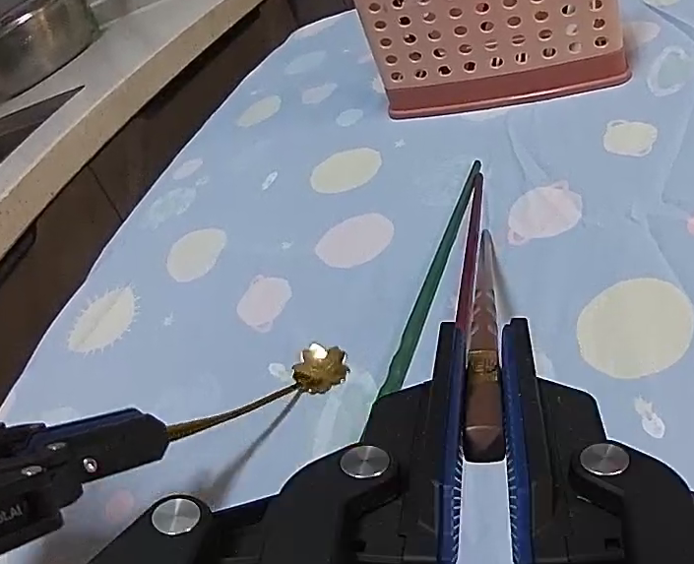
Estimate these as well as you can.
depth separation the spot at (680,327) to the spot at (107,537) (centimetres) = 4.0
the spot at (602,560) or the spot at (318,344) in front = spot at (602,560)
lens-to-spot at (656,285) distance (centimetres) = 25.3
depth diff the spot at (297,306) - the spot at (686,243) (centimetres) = 8.1
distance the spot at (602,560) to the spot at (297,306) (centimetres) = 28.5
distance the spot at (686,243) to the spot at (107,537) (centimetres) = 32.1
